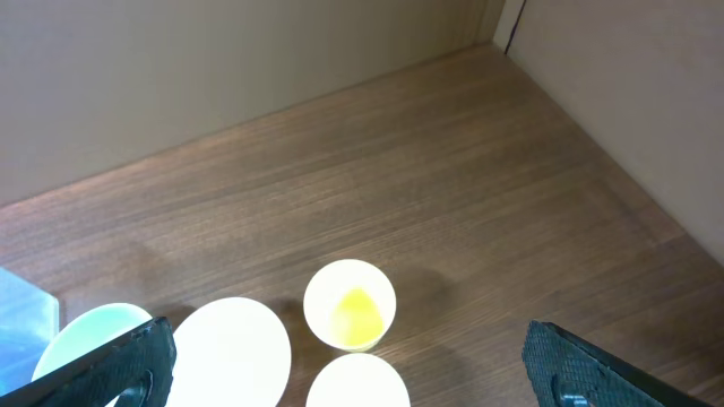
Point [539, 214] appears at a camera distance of 43.5 centimeters.
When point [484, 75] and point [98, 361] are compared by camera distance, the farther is point [484, 75].
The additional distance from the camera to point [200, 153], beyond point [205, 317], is 16.6 centimeters.
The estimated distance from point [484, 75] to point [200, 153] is 44.2 centimeters.
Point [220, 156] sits 51.3 centimeters from the camera.
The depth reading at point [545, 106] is 52.6 centimeters.
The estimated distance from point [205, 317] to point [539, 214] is 38.4 centimeters.
